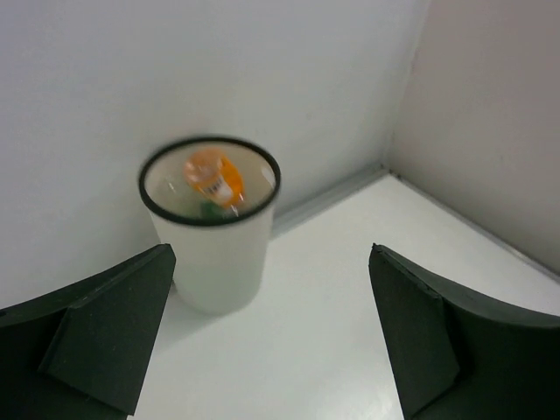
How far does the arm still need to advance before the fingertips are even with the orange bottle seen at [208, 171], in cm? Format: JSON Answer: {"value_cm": 25.7}
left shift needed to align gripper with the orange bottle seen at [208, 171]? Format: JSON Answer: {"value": true}
